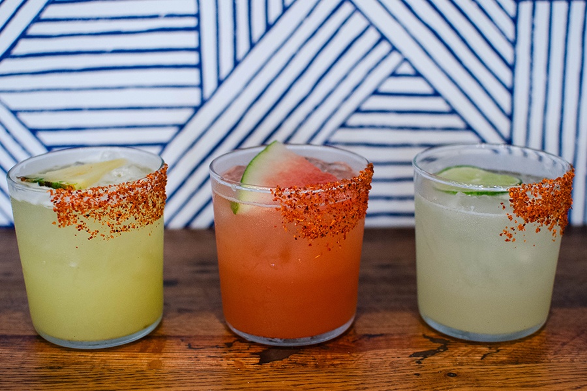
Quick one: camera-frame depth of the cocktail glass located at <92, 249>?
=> ~51.7 centimetres
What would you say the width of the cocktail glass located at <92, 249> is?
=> ~7.5 centimetres
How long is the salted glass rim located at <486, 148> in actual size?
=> ~8.7 centimetres
